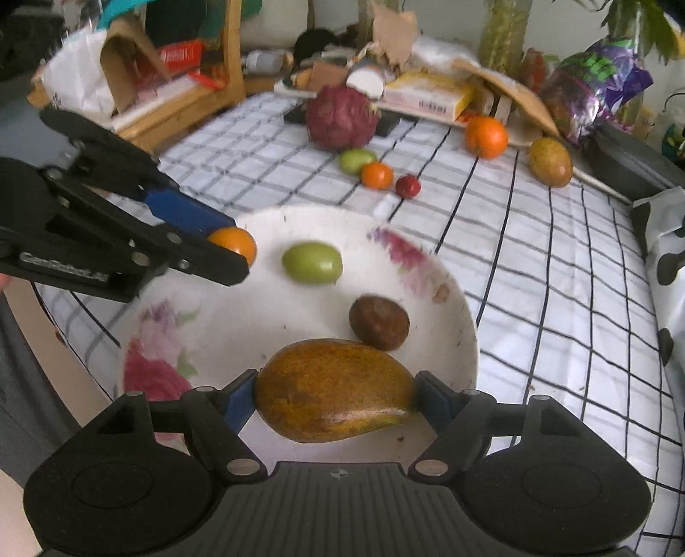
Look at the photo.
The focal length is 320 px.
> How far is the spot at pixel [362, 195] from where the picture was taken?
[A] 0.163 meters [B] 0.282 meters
[B] 0.282 meters
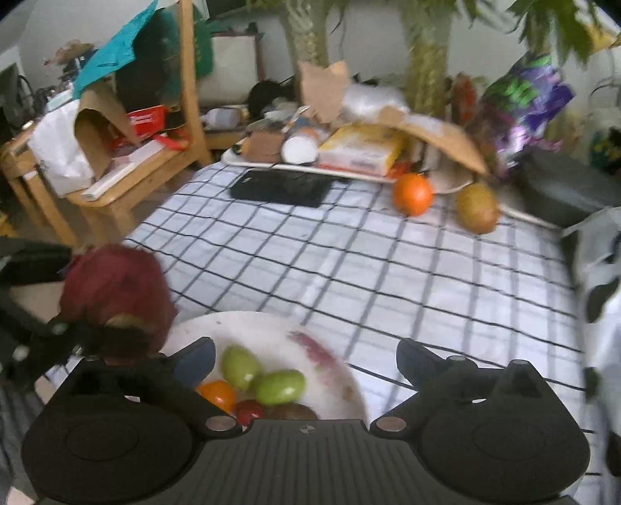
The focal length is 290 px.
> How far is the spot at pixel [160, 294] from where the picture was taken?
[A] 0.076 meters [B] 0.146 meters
[B] 0.146 meters
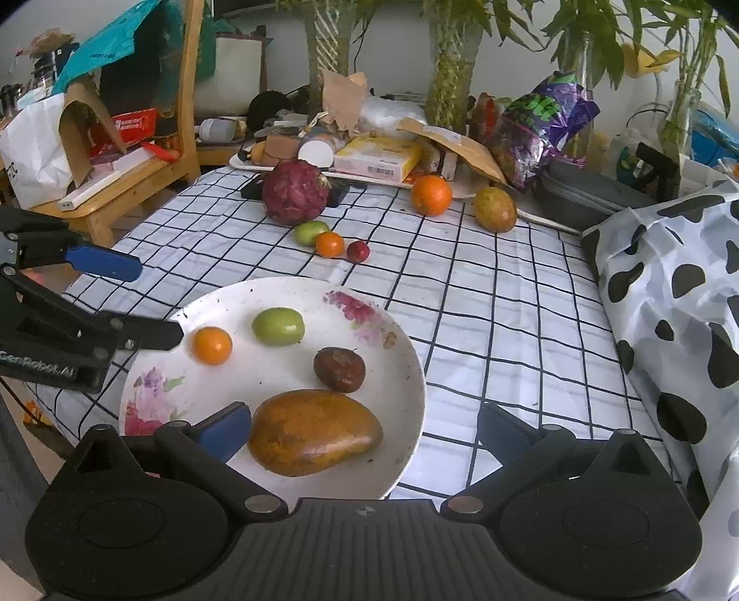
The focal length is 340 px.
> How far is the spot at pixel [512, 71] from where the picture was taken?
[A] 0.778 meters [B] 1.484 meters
[A] 0.778 meters
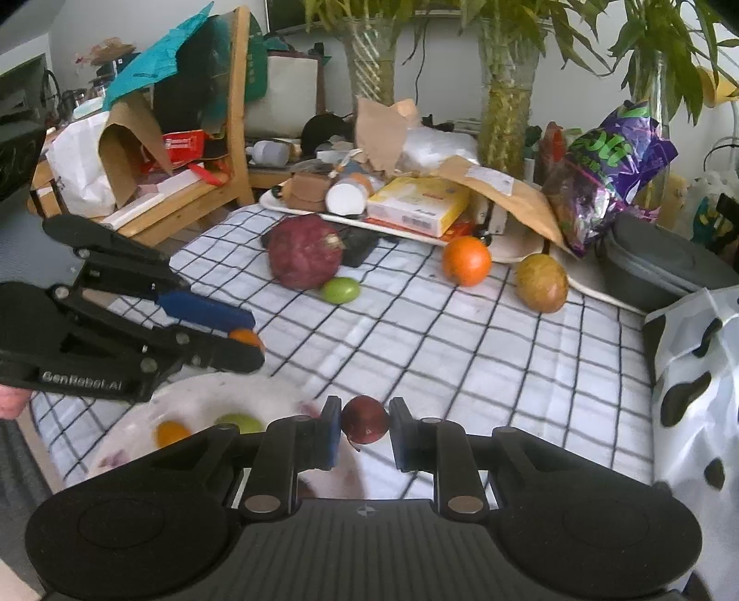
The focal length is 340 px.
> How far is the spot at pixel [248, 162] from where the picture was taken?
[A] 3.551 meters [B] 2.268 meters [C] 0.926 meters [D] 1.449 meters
[C] 0.926 meters
